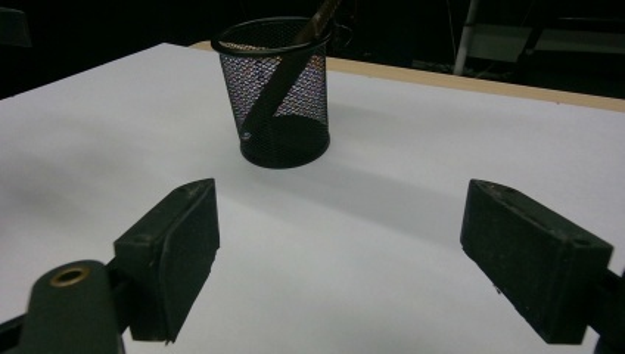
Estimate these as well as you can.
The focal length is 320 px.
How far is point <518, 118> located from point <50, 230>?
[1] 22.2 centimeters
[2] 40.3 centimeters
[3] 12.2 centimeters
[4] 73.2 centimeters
2
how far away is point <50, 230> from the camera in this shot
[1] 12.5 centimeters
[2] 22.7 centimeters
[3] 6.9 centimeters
2
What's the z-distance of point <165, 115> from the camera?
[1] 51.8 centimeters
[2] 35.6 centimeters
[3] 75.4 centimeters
2
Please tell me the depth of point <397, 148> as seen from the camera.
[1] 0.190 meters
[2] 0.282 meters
2
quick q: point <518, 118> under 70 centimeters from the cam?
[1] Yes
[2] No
1
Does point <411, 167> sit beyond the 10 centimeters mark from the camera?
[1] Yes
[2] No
1
